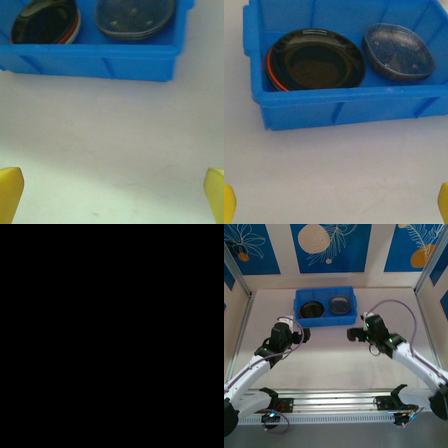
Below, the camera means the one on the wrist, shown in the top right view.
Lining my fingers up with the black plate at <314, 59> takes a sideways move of 0.03 m to the left.
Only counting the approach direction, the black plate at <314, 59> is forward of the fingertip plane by 0.28 m.
